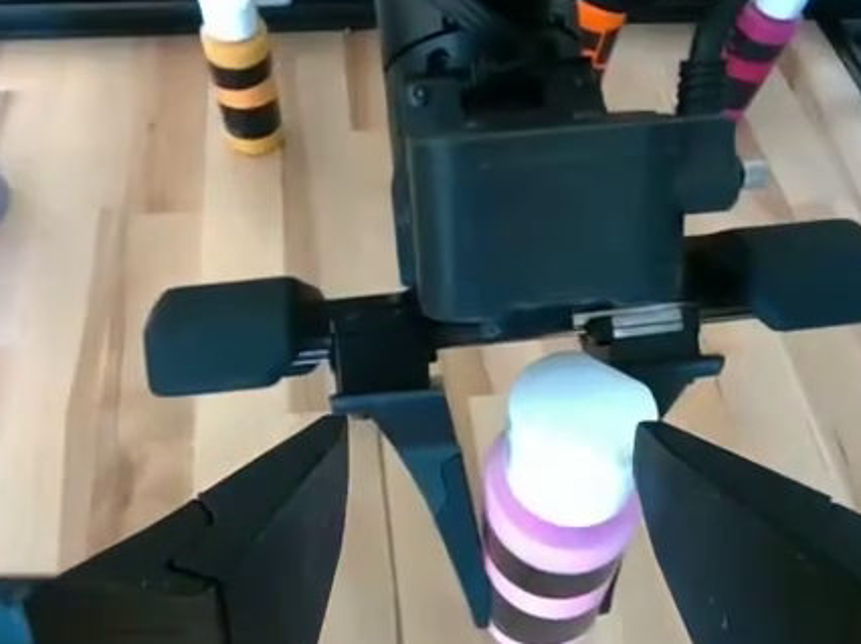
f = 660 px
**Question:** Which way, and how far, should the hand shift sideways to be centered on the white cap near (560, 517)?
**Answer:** 14 mm right.

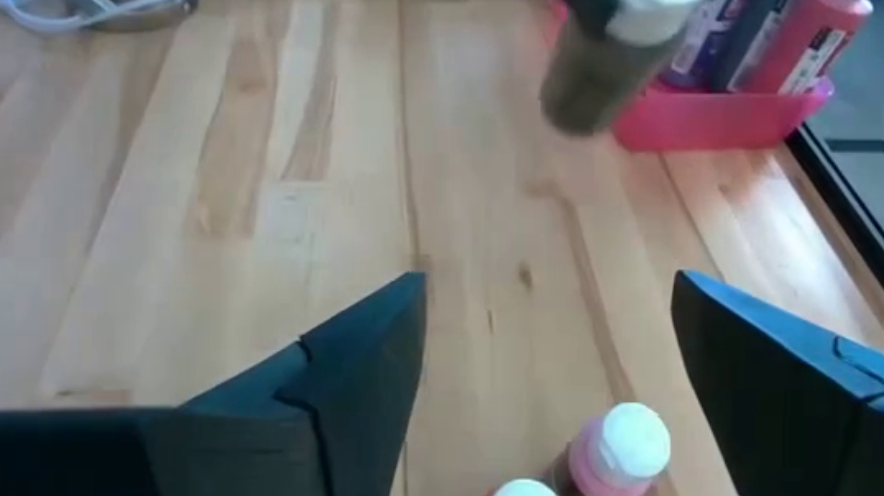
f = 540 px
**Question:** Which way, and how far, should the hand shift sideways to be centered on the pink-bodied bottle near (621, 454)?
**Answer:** 29 mm right.

